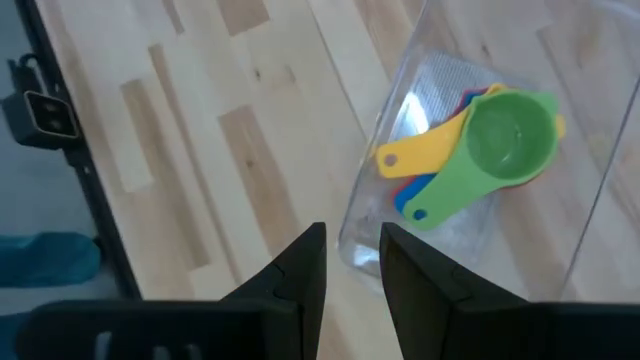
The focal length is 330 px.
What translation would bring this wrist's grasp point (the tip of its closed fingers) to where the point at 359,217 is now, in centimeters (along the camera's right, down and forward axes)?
(2.3, 1.7, 21.6)

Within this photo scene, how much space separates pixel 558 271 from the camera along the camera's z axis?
1.014ft

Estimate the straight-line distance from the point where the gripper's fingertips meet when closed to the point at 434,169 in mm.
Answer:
177

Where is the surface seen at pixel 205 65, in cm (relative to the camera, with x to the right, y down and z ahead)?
(-12.7, -12.3, 34.1)

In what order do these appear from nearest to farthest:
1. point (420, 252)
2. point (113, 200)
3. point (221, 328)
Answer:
point (221, 328) → point (420, 252) → point (113, 200)

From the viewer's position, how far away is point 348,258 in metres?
0.32

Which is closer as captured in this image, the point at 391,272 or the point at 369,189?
the point at 391,272

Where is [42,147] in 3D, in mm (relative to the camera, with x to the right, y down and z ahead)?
(-275, -34, 313)

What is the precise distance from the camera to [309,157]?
330 mm

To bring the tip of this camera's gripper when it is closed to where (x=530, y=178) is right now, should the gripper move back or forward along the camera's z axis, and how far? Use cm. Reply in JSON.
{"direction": "forward", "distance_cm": 15.1}

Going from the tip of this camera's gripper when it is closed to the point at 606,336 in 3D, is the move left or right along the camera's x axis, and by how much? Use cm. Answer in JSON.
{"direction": "right", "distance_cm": 1.9}

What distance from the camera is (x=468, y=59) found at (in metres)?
0.32

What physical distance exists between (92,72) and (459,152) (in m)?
0.38

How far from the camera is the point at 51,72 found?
35.1 cm

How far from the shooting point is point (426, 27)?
1.074ft

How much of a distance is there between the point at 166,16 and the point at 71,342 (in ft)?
1.29

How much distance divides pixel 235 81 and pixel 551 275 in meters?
0.37

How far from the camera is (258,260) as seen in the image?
0.33 meters

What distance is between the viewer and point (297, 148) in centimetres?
33.1

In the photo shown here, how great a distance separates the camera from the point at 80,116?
34.7 cm

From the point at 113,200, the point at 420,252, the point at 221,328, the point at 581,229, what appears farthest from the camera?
the point at 113,200

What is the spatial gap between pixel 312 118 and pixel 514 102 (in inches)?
7.12

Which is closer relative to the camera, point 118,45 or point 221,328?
point 221,328

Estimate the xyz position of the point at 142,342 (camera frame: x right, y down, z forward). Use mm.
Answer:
(-20, 17, 35)

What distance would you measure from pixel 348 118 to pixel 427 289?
0.28m

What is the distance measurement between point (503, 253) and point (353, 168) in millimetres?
167

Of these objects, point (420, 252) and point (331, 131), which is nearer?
point (420, 252)
